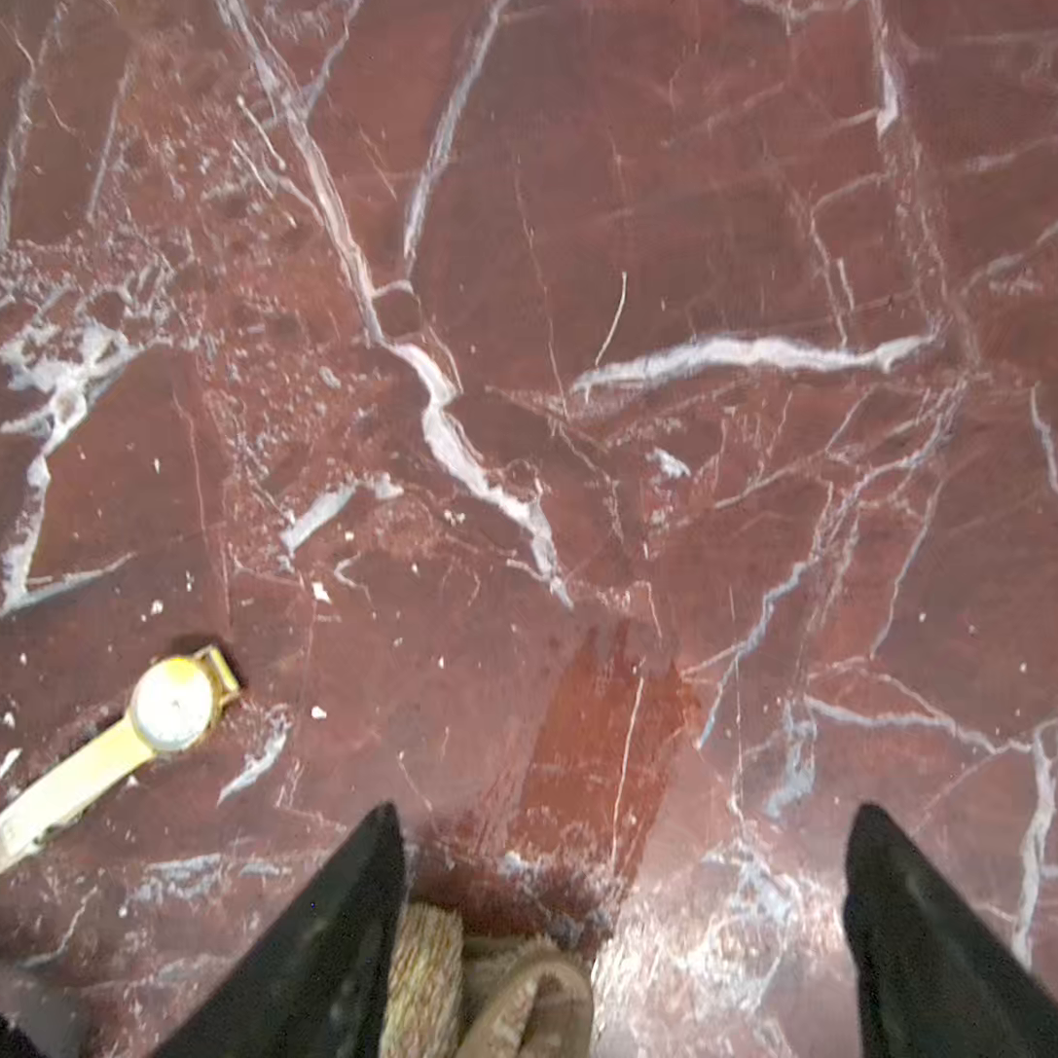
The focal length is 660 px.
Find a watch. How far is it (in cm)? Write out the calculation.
Position in the image: (186, 690)
Endpoints: (0, 873), (223, 657)
Apparent size = sqrt((223 - 0)**2 + (873 - 657)**2) = 310 px
Actual size ~ 10.8 cm
Distance from the camera = focal length * actual size / apparent size = 660 * 10.8 / 310 = 23.0 cm
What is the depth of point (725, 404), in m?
0.239
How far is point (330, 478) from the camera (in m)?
0.250
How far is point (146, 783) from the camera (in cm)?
24.4
